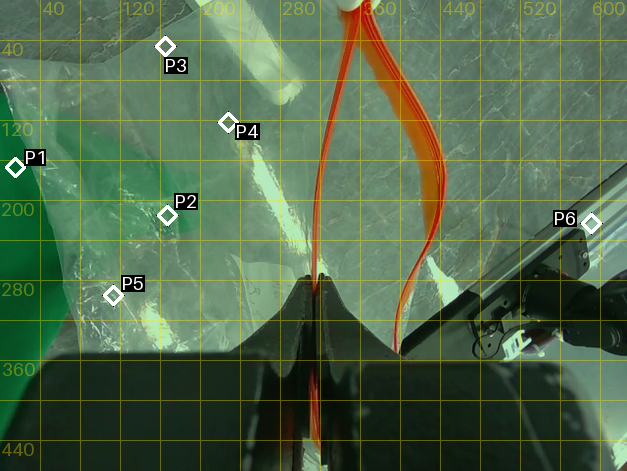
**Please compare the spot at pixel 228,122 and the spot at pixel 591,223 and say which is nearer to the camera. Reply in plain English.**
The spot at pixel 228,122.

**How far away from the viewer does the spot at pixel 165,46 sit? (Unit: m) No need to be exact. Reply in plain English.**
I'd say 0.26 meters.

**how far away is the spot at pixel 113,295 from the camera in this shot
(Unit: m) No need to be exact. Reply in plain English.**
I'd say 0.29 meters.

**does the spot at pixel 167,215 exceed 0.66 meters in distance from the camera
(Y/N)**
N

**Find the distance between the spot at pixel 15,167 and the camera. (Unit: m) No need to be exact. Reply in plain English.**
Depth: 0.25 meters.

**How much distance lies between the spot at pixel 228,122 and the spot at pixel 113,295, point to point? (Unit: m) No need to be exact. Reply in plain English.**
Close to 0.16 meters.

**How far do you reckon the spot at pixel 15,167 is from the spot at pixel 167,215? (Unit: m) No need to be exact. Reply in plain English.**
Just about 0.10 meters.

